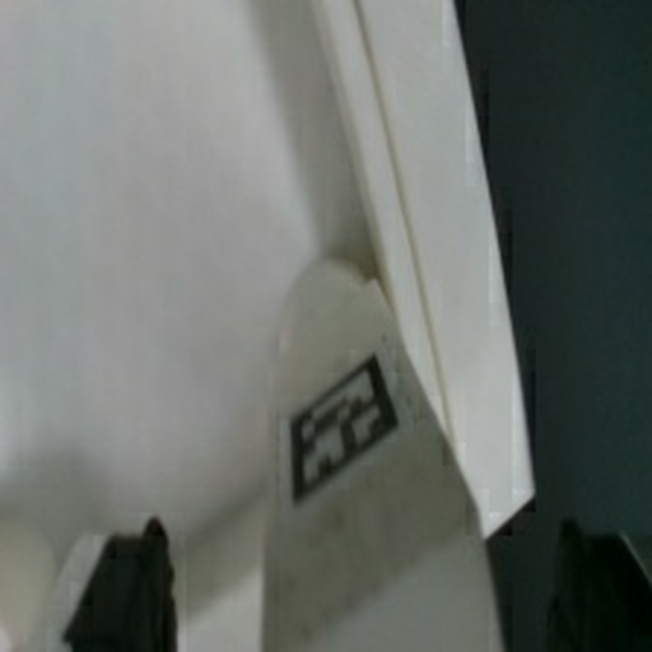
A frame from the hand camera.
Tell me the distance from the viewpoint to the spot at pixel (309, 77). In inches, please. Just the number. 5.3
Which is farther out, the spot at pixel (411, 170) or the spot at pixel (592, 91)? spot at pixel (592, 91)
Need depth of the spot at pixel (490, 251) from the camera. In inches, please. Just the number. 4.8
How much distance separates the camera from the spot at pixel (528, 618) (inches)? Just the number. 7.4
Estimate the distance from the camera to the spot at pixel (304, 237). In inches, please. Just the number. 5.6
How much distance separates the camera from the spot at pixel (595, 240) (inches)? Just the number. 6.3
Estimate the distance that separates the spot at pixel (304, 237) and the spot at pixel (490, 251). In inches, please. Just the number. 2.1
